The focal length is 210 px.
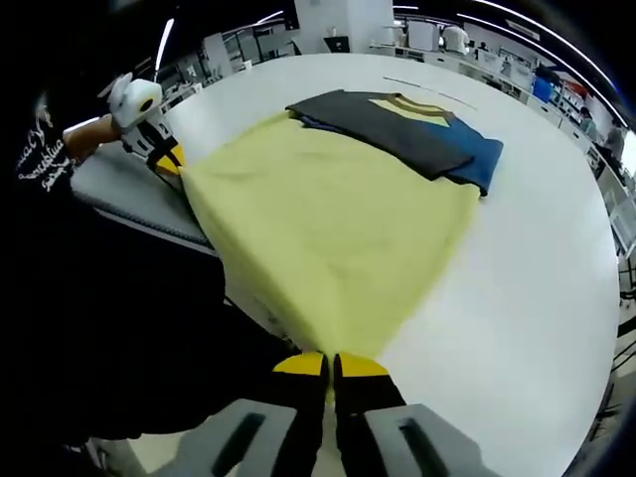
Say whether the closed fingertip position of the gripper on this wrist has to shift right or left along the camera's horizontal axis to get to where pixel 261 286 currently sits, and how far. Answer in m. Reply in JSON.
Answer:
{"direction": "left", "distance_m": 0.057}

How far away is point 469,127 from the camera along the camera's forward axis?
0.24 meters

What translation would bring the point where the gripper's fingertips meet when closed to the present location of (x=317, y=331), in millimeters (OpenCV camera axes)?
(-18, -10, -10)

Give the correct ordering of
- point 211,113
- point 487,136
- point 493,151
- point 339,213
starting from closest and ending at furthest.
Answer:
point 339,213 → point 493,151 → point 487,136 → point 211,113

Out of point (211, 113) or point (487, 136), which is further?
point (211, 113)

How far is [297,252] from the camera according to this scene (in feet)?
0.49

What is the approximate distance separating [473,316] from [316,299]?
0.361ft

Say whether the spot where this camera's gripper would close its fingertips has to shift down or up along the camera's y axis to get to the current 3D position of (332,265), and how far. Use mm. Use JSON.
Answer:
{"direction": "up", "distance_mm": 47}

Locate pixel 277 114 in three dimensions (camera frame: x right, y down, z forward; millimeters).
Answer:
(-88, -243, 300)

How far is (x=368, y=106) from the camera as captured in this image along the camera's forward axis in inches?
11.03

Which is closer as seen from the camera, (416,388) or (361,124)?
(416,388)

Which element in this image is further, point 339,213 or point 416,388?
point 339,213

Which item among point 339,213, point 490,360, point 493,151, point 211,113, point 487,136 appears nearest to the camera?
point 490,360

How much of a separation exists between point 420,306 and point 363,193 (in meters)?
0.11

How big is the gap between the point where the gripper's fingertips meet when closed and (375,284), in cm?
4.1

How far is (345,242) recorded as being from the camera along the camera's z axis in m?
0.15

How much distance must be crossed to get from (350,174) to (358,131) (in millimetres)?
93

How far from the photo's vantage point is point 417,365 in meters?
0.11

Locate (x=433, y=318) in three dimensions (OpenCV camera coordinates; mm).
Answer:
(69, 42, 120)

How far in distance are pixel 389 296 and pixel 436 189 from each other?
12.3 centimetres

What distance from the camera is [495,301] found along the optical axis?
0.12m

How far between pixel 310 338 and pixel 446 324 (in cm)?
8.8

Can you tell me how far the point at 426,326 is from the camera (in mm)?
118

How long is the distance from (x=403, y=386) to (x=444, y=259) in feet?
0.31

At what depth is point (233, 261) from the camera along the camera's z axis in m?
0.16

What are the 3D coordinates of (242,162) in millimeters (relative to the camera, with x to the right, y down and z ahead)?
(-102, -110, 220)

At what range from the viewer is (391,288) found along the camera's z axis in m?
0.13
